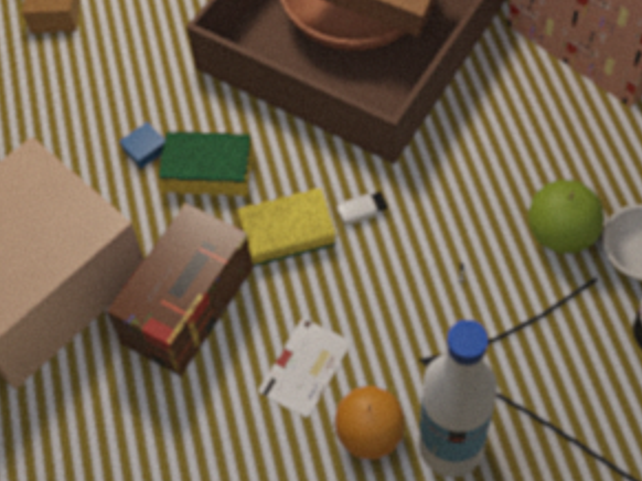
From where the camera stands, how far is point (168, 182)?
1.185 metres

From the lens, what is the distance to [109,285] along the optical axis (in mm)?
1119

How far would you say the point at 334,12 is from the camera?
131.1 cm

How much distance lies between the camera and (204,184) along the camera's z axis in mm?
1183

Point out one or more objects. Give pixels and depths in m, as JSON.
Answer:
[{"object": "box", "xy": [182, 290], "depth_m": 1.067}]

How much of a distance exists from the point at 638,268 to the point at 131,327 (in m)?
0.497

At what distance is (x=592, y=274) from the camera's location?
1140 mm

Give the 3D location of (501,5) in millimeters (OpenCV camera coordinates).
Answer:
(211, -273, 1311)

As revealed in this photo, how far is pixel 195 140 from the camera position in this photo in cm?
119.8

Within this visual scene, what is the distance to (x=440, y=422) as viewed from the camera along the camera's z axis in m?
0.944

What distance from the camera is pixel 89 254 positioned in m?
1.061

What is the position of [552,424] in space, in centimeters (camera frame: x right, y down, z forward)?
(21.2, 16.7, 106.3)
